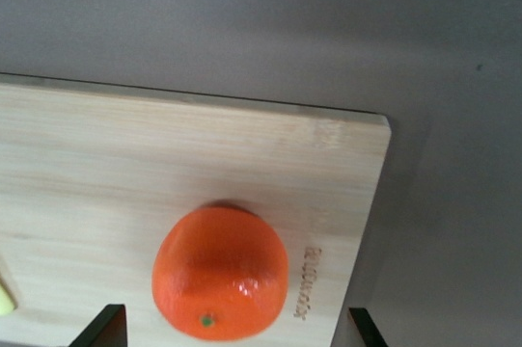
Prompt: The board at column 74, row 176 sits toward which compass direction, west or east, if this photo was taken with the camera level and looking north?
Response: West.

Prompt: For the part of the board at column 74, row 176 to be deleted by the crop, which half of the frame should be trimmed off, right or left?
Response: Left.

